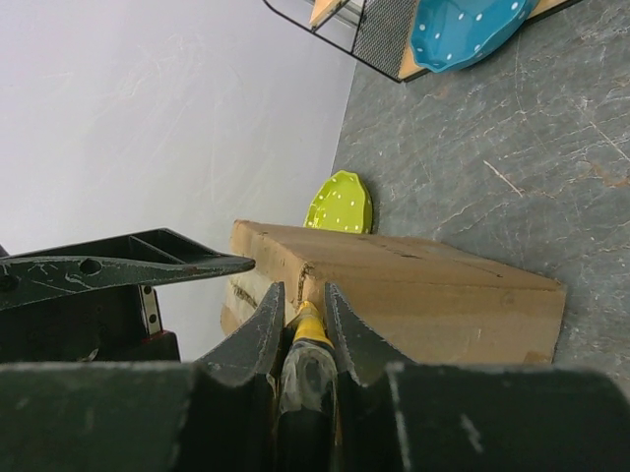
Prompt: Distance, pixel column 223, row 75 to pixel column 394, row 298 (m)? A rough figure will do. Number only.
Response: 0.62

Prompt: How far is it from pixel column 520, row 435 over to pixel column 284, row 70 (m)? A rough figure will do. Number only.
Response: 0.80

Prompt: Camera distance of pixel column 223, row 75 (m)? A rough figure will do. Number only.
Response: 0.70

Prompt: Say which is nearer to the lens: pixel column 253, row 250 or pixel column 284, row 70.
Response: pixel column 253, row 250

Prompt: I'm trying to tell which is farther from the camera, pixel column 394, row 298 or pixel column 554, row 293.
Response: pixel column 554, row 293

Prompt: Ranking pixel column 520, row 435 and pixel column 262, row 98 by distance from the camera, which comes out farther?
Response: pixel column 262, row 98

